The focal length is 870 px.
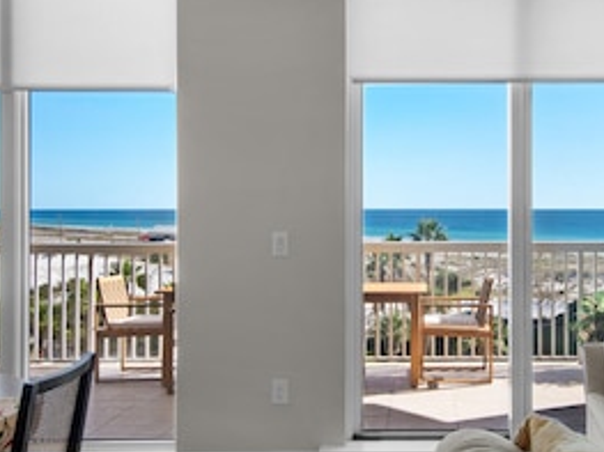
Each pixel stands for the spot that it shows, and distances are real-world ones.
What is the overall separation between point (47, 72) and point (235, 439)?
203 cm

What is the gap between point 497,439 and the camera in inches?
78.6

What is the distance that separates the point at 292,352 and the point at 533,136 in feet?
5.29

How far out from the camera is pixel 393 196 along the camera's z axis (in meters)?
4.52

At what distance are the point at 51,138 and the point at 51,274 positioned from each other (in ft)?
2.88

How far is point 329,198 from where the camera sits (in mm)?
4294

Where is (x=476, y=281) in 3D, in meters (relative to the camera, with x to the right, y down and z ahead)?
(0.98, 0.31, 4.84)

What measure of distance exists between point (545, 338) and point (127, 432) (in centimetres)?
228

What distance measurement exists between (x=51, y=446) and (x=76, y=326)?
2.68 m

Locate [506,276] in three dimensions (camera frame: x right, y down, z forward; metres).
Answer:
(1.06, 0.26, 4.42)

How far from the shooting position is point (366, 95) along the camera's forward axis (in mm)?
4443

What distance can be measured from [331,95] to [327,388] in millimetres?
1437

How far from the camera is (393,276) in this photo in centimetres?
485

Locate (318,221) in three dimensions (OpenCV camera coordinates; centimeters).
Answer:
(9, -2, 431)

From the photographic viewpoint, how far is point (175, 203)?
4466 mm

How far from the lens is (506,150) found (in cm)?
433

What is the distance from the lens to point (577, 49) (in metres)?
4.07

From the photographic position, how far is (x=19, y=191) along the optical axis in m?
4.61
